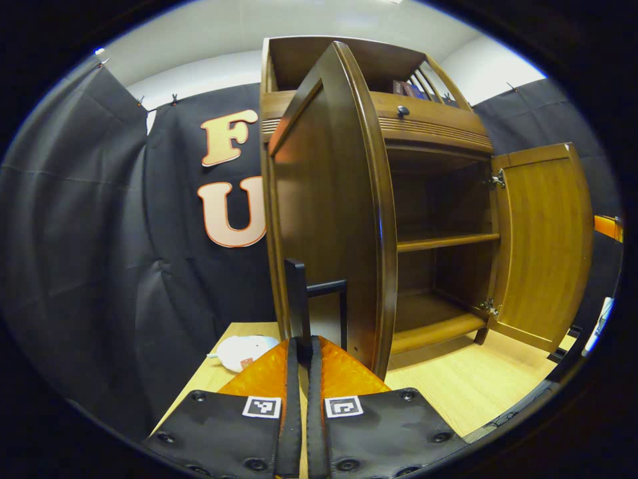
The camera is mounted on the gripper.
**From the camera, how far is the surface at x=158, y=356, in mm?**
I'd estimate 564 mm.

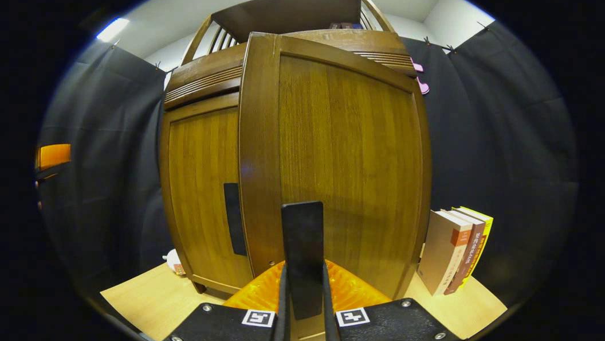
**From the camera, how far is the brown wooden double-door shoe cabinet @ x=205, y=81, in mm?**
I'd estimate 331 mm.

